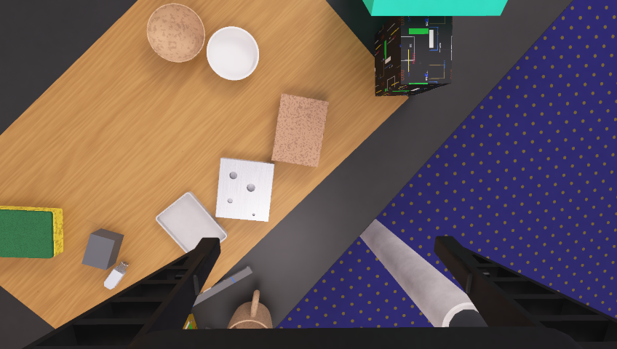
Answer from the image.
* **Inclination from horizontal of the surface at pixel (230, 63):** 0°
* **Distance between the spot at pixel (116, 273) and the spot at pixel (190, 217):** 14.2 centimetres
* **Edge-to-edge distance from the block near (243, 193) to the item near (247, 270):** 8.4 centimetres
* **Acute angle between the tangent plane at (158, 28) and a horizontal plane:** 47°
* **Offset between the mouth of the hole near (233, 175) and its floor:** 1.1 centimetres
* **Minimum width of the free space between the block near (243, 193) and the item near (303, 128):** 0.5 centimetres
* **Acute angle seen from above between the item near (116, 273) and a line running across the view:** 54°
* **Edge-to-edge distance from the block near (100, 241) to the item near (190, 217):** 6.0 centimetres
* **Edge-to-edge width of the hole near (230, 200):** 0.8 centimetres
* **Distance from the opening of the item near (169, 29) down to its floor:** 2.4 centimetres
